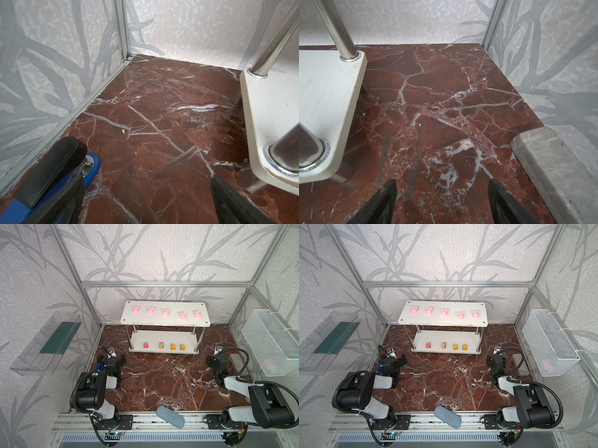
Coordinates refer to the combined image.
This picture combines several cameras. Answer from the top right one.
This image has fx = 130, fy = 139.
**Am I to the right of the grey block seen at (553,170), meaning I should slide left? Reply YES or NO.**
NO

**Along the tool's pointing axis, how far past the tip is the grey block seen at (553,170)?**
about 0.054 m

